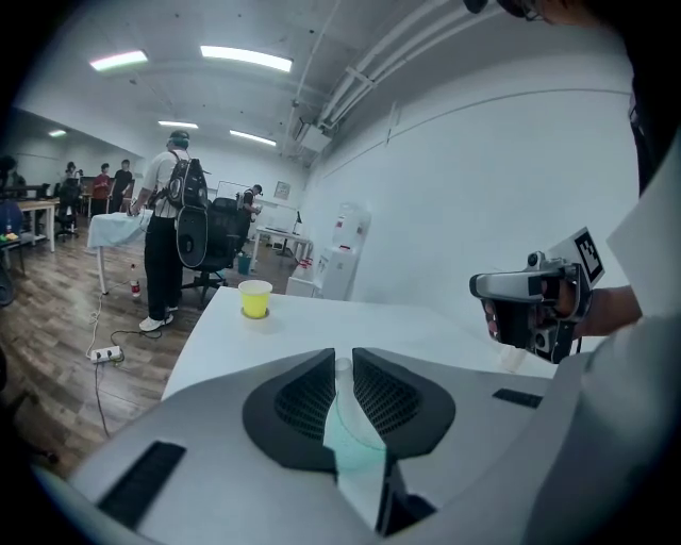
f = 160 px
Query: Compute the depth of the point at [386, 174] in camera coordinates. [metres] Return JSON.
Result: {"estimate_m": 1.353}
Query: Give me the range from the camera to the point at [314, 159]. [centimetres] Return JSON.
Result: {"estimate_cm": 435.2}
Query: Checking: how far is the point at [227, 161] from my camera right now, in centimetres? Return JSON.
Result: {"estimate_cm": 351.8}
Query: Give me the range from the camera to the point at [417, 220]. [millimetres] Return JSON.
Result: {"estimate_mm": 995}
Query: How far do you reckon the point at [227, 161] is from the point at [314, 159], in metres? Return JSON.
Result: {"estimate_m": 2.624}
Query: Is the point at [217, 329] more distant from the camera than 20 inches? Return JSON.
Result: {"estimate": false}
